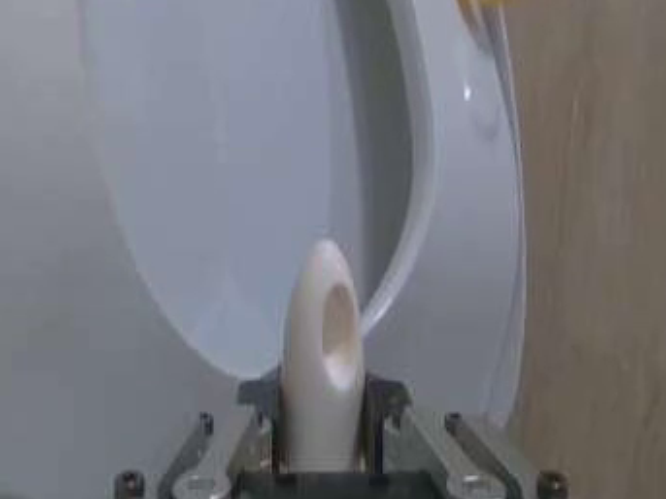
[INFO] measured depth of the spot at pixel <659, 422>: 63.5 cm
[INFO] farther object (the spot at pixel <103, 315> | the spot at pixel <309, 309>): the spot at pixel <103, 315>
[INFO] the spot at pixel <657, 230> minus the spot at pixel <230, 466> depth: 51.1 cm
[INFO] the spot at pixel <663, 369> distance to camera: 63.3 cm
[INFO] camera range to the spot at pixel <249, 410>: 15.9 cm
